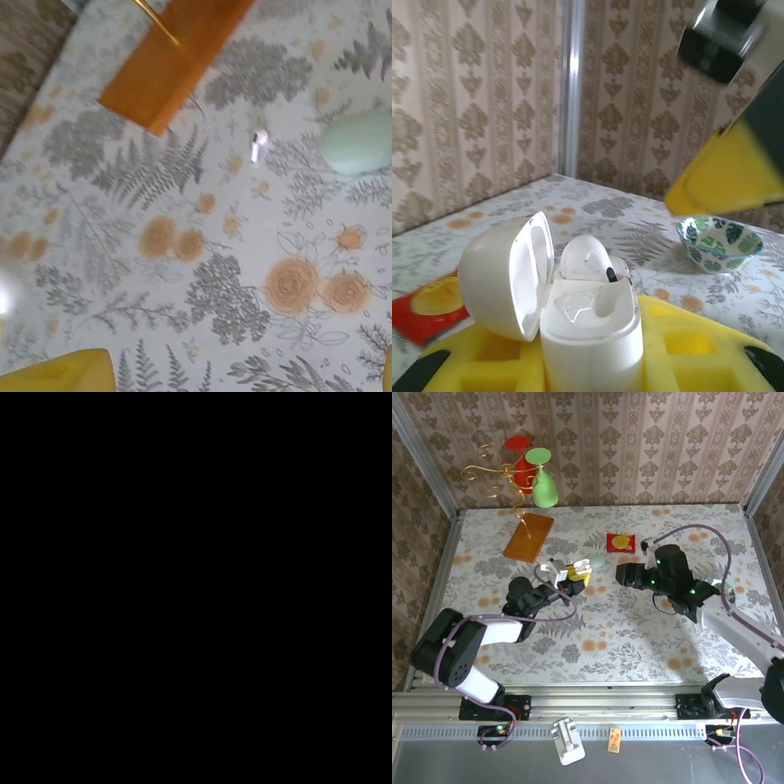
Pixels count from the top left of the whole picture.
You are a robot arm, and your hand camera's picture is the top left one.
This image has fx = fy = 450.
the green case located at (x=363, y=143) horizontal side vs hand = right
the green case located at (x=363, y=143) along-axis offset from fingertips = 9.0 in
